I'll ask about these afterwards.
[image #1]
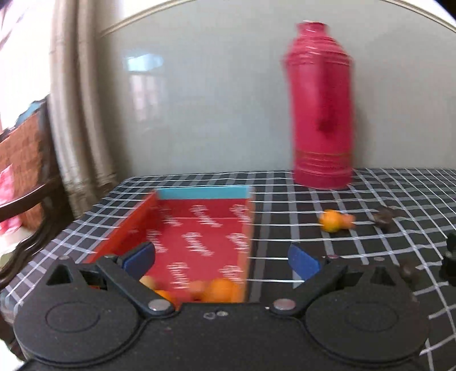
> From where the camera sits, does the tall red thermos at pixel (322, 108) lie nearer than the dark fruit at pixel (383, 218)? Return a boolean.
false
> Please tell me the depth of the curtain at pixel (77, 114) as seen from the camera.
Its depth is about 50.9 centimetres.
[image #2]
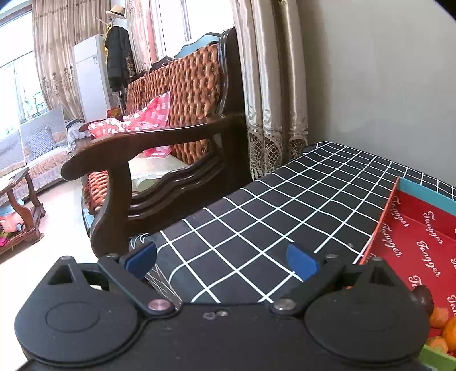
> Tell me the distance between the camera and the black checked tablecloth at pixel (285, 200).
The black checked tablecloth at pixel (285, 200) sits about 33.0 centimetres away.
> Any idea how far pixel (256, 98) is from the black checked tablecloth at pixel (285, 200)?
About 35.8 centimetres.
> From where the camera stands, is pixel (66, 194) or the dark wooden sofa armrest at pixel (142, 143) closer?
The nearer one is the dark wooden sofa armrest at pixel (142, 143).
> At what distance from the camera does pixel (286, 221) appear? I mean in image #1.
It's about 33.2 centimetres away.
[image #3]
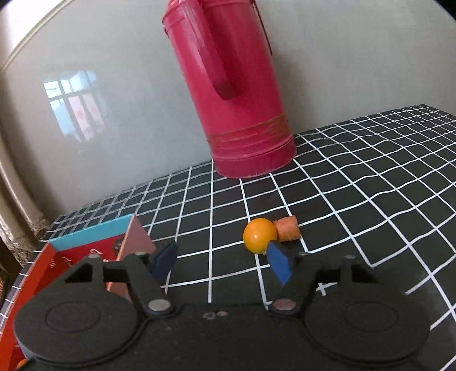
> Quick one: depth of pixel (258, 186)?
Close to 30.1 centimetres.
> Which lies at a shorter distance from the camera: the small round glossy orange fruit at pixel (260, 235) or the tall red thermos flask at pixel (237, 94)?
I'd say the small round glossy orange fruit.
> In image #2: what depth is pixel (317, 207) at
It's 30.3 centimetres away.
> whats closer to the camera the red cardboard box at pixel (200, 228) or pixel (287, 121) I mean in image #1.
I'd say the red cardboard box at pixel (200, 228).
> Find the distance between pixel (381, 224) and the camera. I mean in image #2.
17.7 centimetres.
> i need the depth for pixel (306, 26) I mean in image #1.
Estimated at 31.8 centimetres.
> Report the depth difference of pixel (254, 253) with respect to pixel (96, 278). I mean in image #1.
20.0 centimetres farther.
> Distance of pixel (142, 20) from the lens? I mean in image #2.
I'd estimate 127.0 centimetres.
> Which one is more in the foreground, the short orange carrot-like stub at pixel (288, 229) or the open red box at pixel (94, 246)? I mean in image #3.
The short orange carrot-like stub sits closer.
